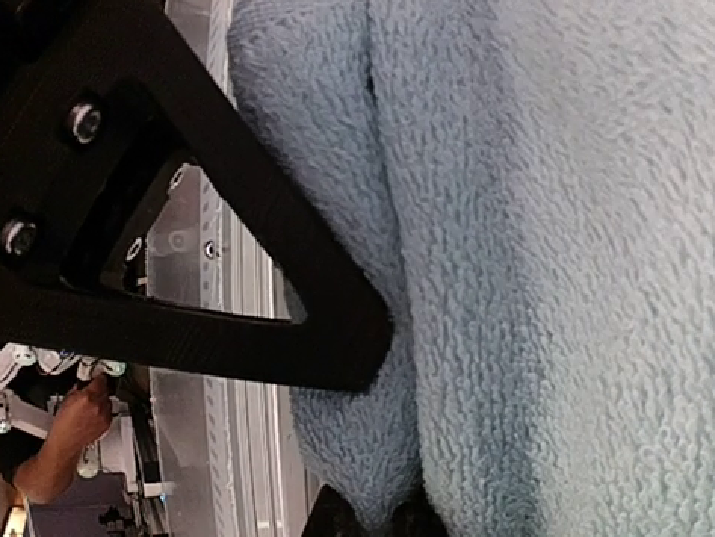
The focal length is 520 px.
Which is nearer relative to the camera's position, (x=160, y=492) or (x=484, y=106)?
(x=484, y=106)

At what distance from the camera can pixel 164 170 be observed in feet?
0.297

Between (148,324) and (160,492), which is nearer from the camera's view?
(148,324)

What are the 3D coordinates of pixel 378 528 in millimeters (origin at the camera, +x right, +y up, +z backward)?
(3, -45, -82)

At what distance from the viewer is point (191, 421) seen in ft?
1.150

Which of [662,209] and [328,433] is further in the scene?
[328,433]

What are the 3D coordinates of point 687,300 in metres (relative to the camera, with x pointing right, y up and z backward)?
(0.040, -0.004, -0.054)

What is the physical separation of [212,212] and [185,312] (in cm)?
19.6

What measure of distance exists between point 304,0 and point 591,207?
0.186 feet

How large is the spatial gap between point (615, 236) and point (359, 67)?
0.048m

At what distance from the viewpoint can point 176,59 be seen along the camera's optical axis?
7.4 centimetres

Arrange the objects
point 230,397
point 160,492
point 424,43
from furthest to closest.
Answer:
point 160,492
point 230,397
point 424,43

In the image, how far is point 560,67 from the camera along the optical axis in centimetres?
6.4

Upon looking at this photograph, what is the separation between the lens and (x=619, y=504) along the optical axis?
6.2cm

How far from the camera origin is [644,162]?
56mm

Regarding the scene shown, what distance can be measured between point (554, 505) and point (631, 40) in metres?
0.067

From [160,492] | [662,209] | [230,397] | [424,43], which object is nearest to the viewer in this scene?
[662,209]

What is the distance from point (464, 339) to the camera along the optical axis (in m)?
0.075

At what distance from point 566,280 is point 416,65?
0.040 meters

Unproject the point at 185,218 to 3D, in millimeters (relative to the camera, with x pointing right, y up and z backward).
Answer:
(-120, 34, -346)

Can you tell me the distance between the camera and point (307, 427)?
0.090m

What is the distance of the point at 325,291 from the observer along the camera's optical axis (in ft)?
0.268
